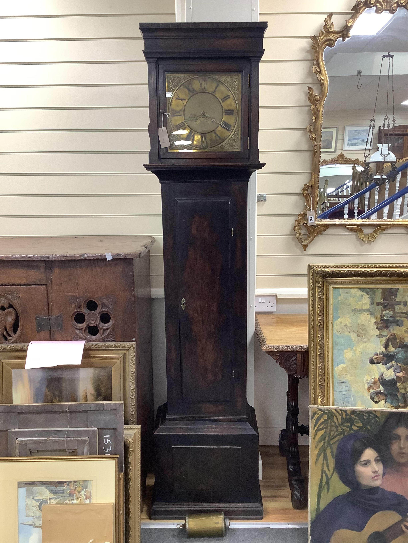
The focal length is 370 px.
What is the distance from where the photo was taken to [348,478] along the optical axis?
5.01 ft

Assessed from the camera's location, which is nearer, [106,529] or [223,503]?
[106,529]

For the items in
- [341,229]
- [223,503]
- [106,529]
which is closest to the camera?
[106,529]

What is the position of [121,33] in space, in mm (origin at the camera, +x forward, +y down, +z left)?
(2047, -1317, 454)

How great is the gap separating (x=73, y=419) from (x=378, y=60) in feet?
7.83

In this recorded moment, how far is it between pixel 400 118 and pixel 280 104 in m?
0.68

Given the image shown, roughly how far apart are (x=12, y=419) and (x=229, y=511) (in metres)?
1.08

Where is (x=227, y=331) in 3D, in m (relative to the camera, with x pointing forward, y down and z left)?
(1.71, 0.28, -0.11)

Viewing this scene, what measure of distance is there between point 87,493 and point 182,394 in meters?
0.55

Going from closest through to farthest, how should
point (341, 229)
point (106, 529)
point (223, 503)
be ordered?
1. point (106, 529)
2. point (223, 503)
3. point (341, 229)

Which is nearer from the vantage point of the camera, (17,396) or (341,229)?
(17,396)

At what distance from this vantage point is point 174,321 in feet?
5.60

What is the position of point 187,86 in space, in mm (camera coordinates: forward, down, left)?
(1519, -759, 69)

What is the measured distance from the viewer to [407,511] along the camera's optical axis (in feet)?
4.89

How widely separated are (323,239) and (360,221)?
0.23 m

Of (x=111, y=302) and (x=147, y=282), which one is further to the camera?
(x=147, y=282)

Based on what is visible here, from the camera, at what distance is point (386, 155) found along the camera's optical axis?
212cm

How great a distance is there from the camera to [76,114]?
211 centimetres

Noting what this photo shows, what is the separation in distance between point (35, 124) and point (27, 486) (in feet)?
6.03

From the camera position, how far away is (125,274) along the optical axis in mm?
1570

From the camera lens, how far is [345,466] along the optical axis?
153cm

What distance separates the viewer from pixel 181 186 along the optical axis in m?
1.60

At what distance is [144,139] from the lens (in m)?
2.13
